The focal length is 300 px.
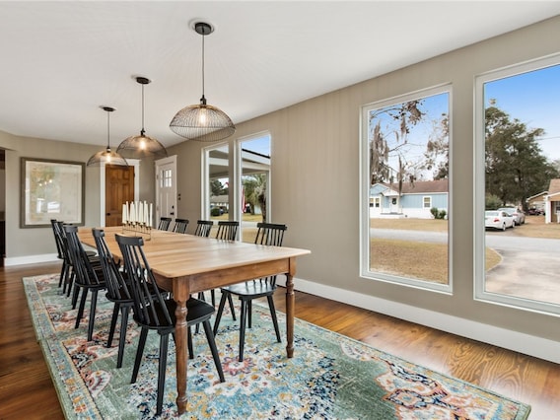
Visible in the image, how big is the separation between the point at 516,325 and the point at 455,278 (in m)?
0.52

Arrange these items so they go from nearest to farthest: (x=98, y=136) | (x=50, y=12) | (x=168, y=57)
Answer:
(x=50, y=12) → (x=168, y=57) → (x=98, y=136)

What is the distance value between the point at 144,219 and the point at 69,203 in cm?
399

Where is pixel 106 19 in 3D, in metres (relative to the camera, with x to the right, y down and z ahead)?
(-1.23, -1.36, 2.11)

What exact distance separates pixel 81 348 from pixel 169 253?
3.52ft

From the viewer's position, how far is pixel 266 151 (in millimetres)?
4537

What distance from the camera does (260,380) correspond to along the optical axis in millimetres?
1925

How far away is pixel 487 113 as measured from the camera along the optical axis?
102 inches

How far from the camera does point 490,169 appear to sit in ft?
8.48

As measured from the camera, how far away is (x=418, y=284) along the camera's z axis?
2.98m

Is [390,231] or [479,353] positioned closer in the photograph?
[479,353]

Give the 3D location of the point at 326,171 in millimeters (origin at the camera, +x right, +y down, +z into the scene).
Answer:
(572, -477, 3678)

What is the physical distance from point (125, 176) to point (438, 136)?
258 inches

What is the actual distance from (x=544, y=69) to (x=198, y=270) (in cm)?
296

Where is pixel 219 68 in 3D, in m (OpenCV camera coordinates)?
(-0.59, -1.38, 2.91)

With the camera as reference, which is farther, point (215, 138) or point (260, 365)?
point (215, 138)

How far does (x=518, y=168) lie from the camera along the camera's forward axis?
249 cm

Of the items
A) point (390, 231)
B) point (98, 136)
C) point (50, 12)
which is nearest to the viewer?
point (50, 12)

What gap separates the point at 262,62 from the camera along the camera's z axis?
2.82 meters

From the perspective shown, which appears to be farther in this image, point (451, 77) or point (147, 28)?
point (451, 77)

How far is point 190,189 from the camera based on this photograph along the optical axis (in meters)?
6.00

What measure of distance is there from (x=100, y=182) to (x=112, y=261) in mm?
5459

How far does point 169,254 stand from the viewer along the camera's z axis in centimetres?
216
